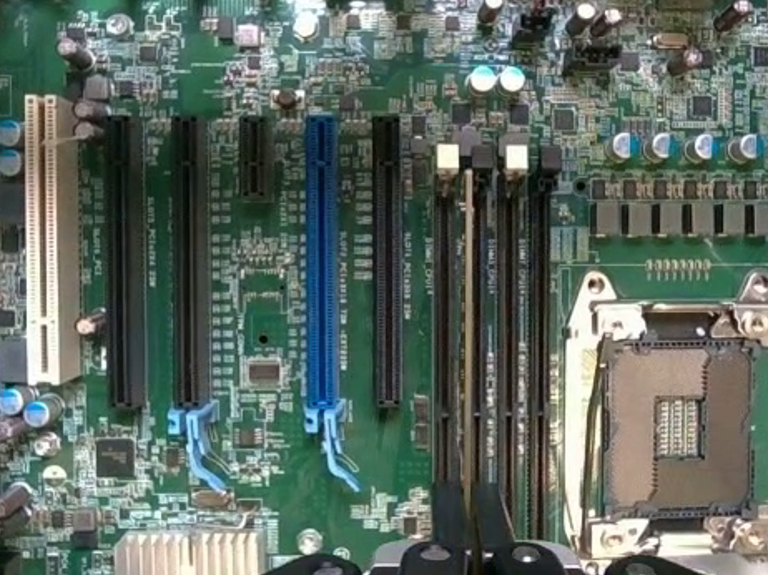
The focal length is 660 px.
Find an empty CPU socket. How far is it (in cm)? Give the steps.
Position in the image: (684, 424)
Edges: (676, 519), (680, 341)
Apparent span = √((680 - 676)² + (519 - 341)²) = 178 px
Physical span ≈ 5.9 cm
Distance = focal length · physical span / apparent span = 660 · 5.9 / 178 = 21.9 cm
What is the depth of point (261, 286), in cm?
21.0
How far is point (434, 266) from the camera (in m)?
0.21
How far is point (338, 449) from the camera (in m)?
0.20
